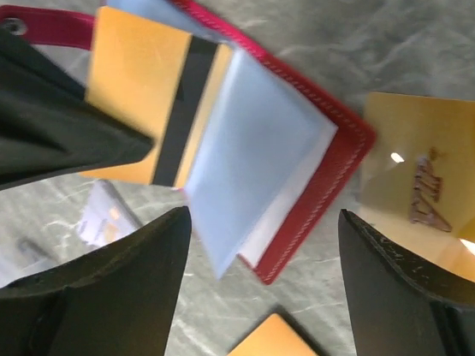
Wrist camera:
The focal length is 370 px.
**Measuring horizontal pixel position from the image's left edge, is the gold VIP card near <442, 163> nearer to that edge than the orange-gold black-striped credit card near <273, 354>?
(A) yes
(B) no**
(B)

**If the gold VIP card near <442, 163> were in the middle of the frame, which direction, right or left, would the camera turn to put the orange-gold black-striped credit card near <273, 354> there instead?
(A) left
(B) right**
(A)

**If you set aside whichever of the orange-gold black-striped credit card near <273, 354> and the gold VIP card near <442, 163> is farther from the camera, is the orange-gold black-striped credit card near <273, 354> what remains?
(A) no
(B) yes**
(A)

